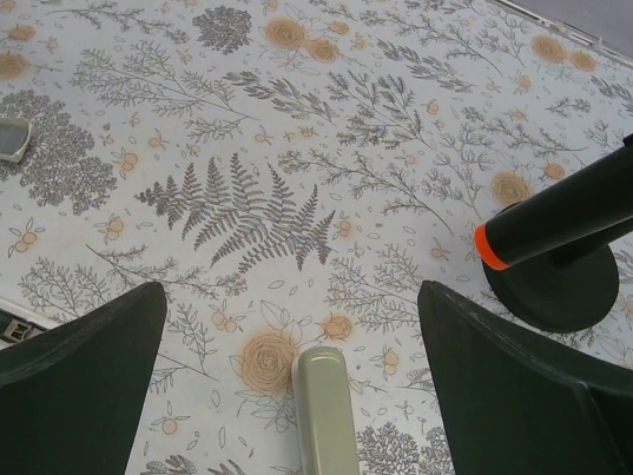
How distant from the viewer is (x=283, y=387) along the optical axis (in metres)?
0.319

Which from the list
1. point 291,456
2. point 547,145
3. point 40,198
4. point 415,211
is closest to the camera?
point 291,456

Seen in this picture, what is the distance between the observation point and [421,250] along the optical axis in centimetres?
38.2

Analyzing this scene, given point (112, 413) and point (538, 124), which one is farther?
point (538, 124)

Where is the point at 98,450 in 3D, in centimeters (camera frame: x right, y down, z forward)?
(-4.7, 4.6, 9.8)

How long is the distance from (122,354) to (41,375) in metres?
0.035

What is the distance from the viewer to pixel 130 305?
0.117m

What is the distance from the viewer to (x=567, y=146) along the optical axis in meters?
0.459

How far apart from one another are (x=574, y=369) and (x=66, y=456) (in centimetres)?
9.3

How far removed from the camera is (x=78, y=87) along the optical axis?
1.255ft

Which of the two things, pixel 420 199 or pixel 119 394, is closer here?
pixel 119 394

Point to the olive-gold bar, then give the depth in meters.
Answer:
(328, 427), 0.272 meters

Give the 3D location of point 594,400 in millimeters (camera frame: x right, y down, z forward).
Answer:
(38, 22, 64)

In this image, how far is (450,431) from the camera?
0.398ft

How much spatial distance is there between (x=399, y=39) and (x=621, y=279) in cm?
30.7

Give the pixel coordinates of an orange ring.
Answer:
(489,249)

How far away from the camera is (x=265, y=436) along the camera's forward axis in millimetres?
305

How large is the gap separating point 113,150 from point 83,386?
0.315m

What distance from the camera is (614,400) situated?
0.199 ft
